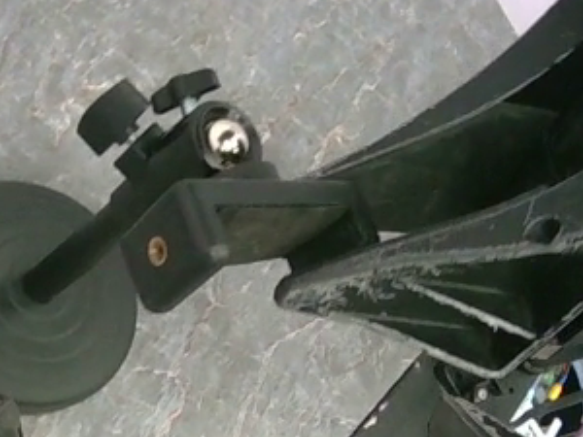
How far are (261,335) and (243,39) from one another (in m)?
0.20

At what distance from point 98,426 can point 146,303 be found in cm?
18.3

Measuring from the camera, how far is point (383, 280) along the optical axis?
0.23m

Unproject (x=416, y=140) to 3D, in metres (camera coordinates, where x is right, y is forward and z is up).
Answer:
(0.038, 0.243, 0.023)

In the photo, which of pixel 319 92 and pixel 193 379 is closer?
pixel 193 379

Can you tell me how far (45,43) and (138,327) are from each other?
16.2 cm

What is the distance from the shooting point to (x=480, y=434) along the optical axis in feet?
0.40

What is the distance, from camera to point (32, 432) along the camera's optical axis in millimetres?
335

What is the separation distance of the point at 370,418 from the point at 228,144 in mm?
290

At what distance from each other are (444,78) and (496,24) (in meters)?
0.13

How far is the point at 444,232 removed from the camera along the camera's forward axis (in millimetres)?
220

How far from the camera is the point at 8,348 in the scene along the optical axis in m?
0.33

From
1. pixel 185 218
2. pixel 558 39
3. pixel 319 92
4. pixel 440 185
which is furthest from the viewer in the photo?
pixel 319 92

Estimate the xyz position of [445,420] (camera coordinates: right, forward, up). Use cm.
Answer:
(2.8, 13.8, -3.7)

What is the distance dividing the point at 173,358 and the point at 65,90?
15.6cm

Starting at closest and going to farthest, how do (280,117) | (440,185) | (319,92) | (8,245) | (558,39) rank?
(558,39) < (440,185) < (8,245) < (280,117) < (319,92)

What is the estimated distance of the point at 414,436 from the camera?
1.600ft

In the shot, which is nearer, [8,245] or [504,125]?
[504,125]

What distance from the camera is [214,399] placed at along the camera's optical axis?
1.326 ft

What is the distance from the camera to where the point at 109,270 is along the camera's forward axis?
37.3 cm

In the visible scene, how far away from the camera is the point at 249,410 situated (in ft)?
1.36

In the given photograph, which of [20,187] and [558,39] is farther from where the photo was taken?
[20,187]

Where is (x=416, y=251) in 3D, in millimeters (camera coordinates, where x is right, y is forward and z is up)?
(35, 219, -10)
